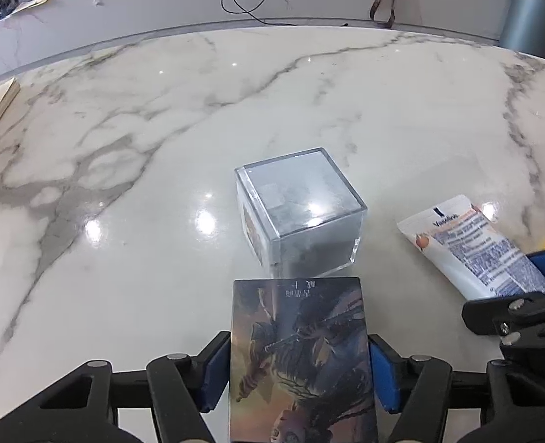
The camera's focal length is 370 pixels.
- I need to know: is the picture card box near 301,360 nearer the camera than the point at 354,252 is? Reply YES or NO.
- YES
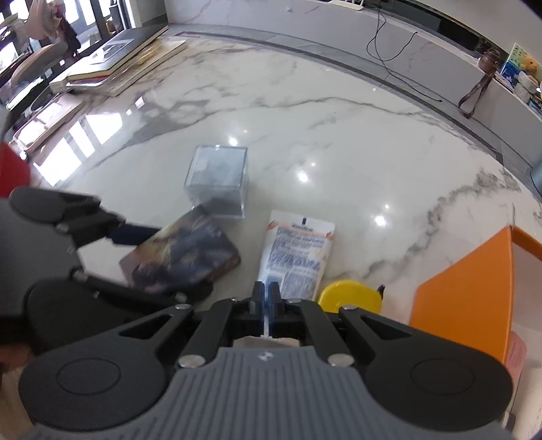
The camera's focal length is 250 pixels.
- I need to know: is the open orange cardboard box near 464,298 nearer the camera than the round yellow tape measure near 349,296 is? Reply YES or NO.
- YES
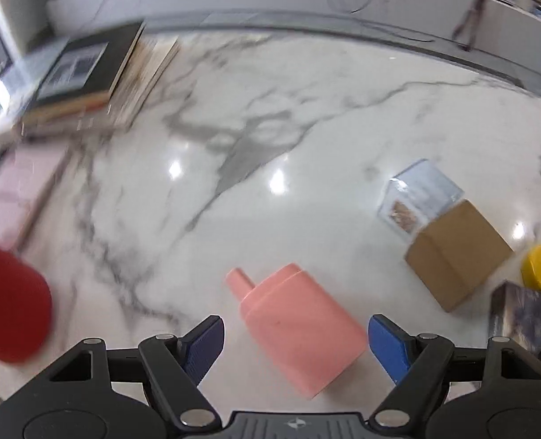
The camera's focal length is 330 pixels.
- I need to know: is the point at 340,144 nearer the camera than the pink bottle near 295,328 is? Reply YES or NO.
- NO
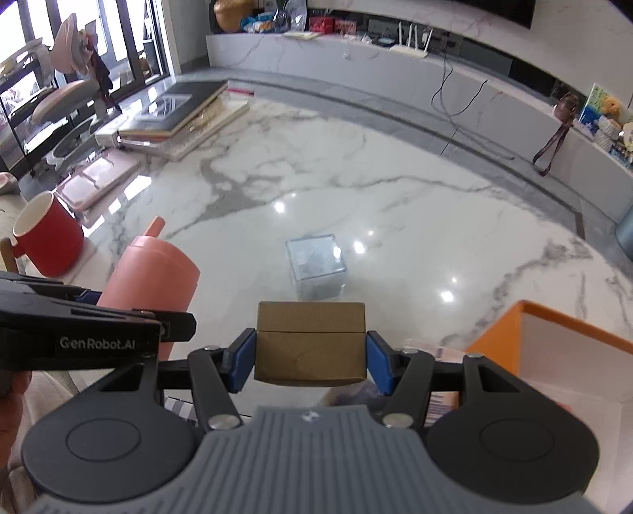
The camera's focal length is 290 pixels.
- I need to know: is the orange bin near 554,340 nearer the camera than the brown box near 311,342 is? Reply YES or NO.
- NO
